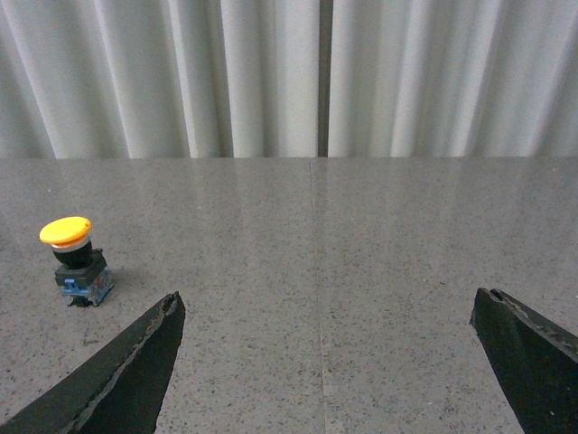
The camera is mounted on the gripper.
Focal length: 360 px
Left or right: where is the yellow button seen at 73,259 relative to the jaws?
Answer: Left
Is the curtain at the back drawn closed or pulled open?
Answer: It is drawn closed, hanging in folds across the whole background.
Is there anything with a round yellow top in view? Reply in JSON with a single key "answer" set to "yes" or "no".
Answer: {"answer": "yes"}
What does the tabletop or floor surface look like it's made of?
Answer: It looks like speckled grey stone, such as granite.
